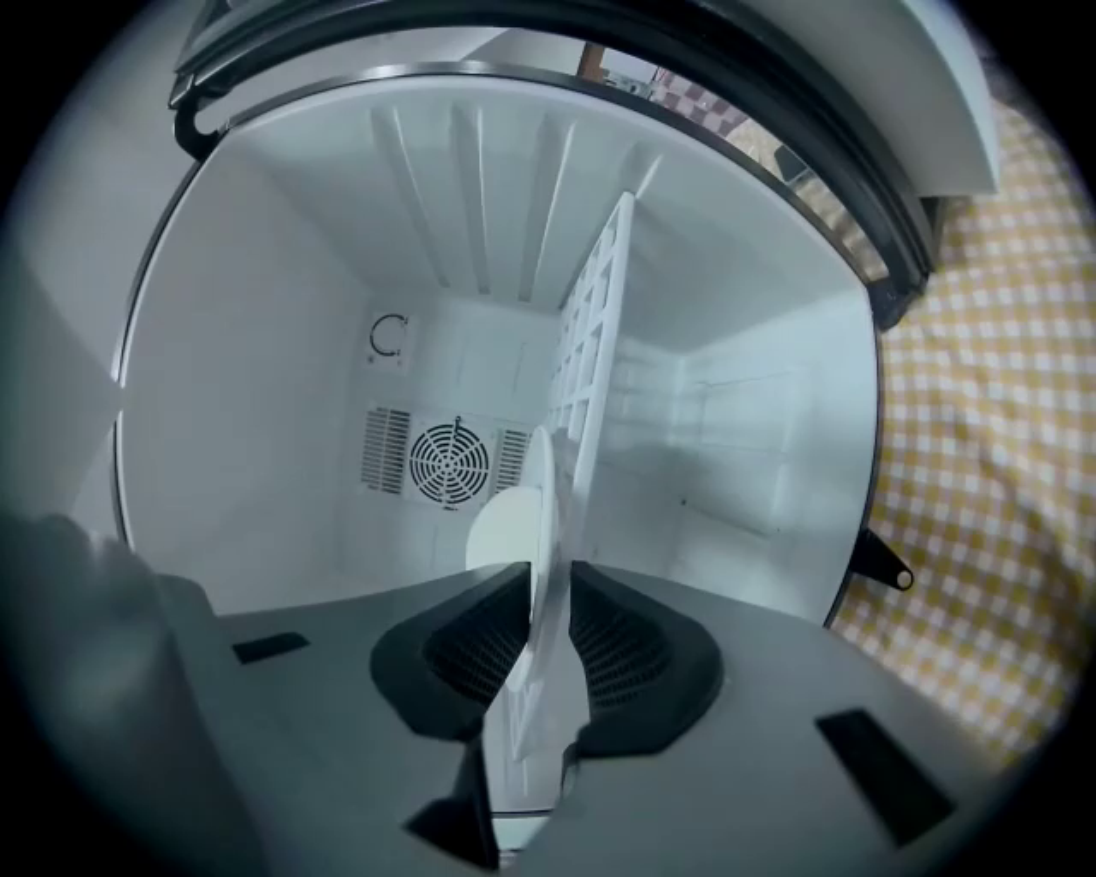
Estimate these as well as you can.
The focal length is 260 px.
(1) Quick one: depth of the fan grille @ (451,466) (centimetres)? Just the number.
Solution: 24.9
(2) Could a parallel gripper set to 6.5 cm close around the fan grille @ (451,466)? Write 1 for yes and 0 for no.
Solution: 0
